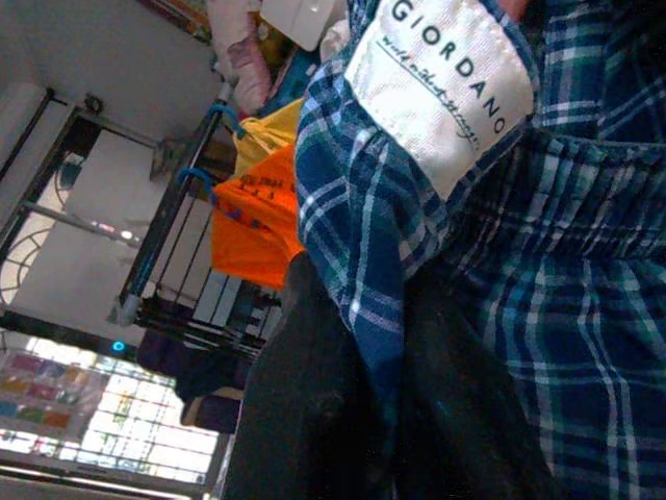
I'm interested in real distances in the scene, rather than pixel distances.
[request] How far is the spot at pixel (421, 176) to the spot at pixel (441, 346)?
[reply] Best guess: 2.7 cm.
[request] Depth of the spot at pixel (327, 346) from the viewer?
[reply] Maybe 6.0 cm.
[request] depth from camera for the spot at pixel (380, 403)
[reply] The camera is 6.2 cm from the spot at pixel (380, 403).
